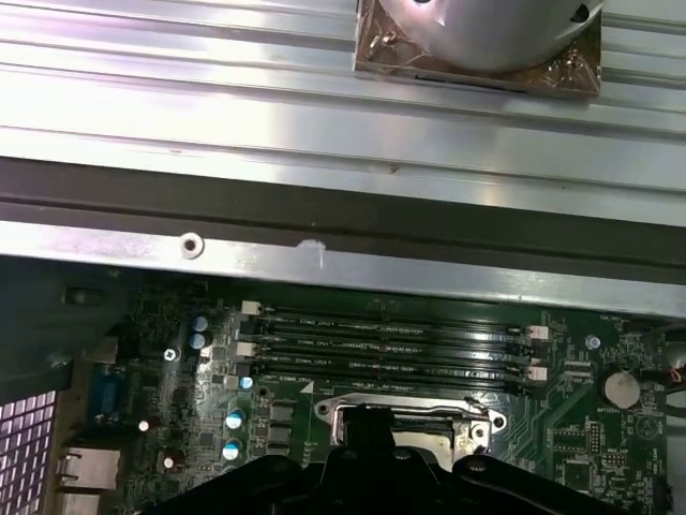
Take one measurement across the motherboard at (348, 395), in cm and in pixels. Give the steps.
Real size ≈ 30.8 cm
Endpoints: (90, 395), (665, 395)
Size in pixels = 665 − 90 = 575 px
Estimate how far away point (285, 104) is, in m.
0.271
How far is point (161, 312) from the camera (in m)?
0.226
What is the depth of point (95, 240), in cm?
8.0
